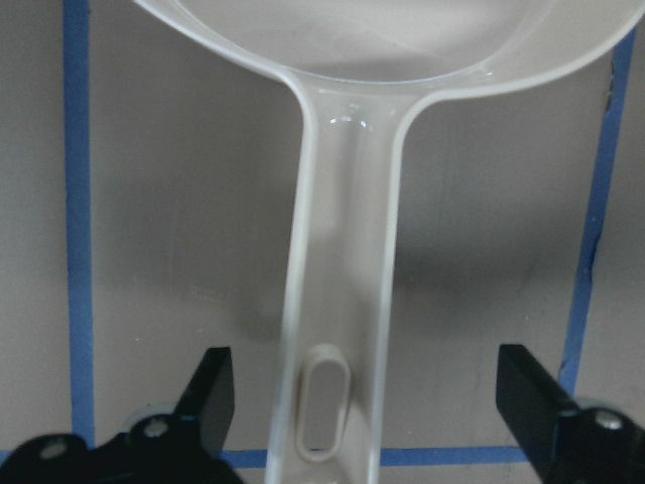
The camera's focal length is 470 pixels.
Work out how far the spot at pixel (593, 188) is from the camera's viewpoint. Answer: 227 millimeters.
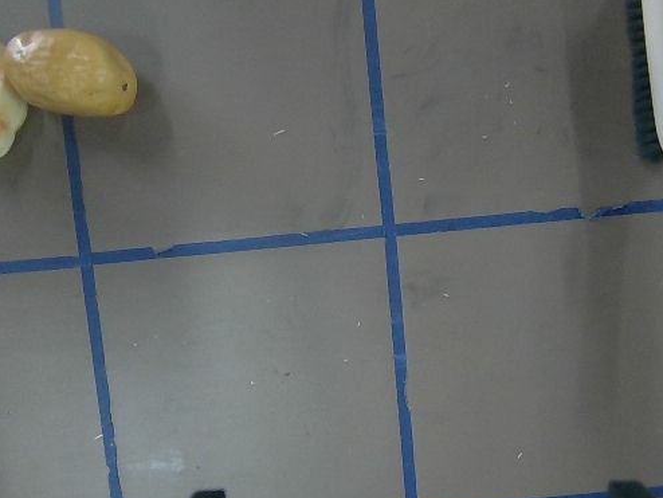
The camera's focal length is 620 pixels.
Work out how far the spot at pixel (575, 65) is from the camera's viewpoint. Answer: 482 millimeters.
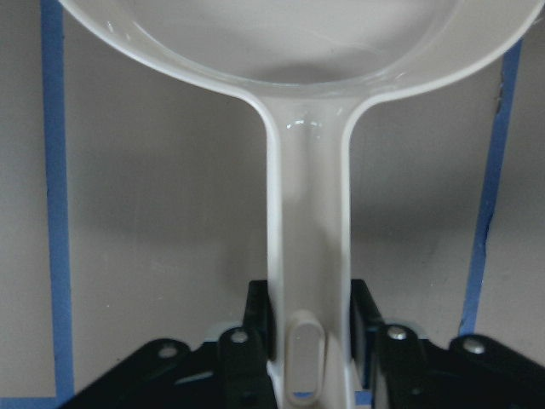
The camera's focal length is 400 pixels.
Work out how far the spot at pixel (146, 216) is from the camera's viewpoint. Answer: 212 millimeters.
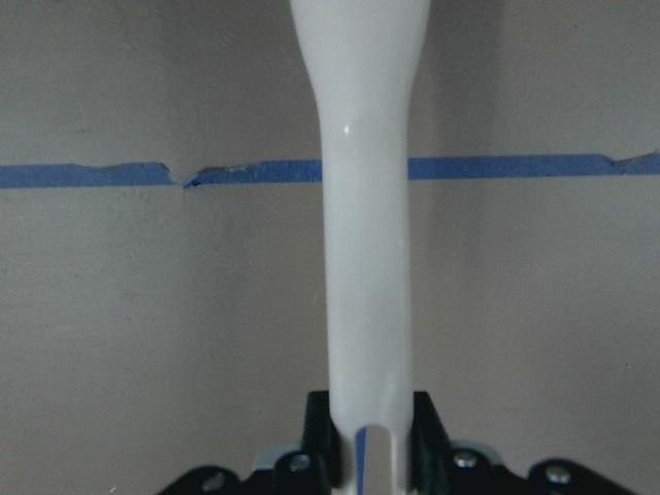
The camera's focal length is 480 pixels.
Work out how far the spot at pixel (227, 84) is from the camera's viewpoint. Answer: 187 millimeters.
